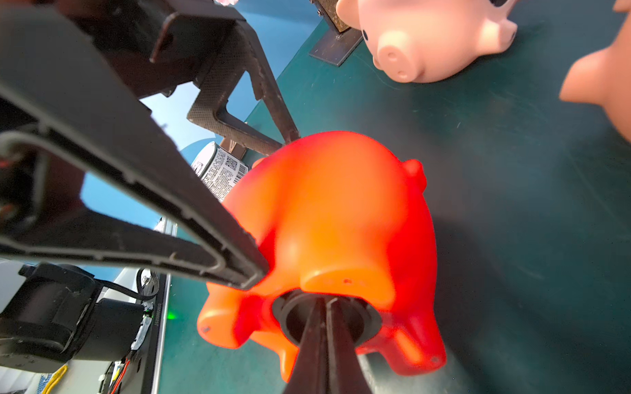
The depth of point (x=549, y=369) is 0.09 m.
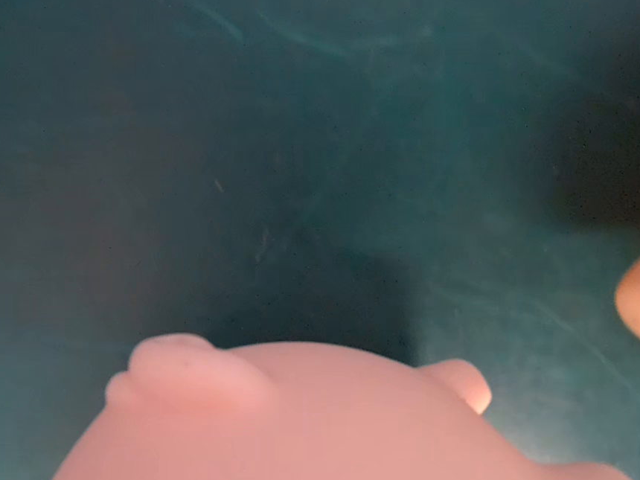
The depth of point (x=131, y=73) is 0.13 m.
